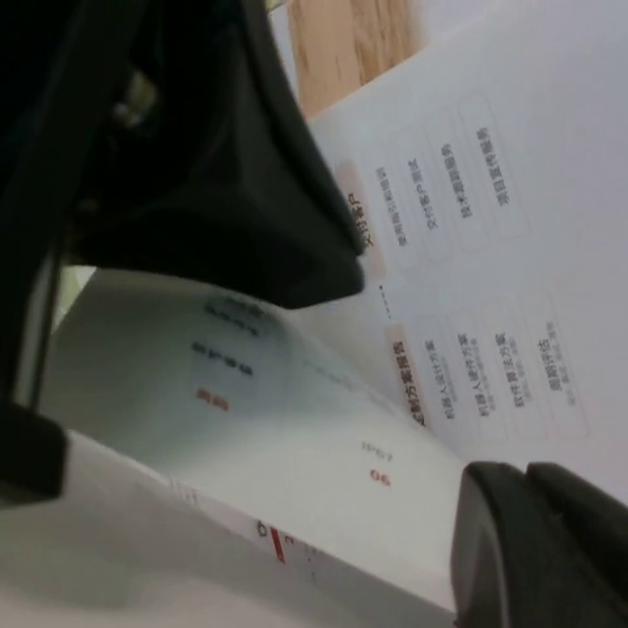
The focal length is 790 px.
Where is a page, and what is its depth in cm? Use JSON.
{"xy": [478, 160], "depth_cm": 19.5}
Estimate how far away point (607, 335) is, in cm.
17.8
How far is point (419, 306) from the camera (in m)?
0.219
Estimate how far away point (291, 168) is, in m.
0.143
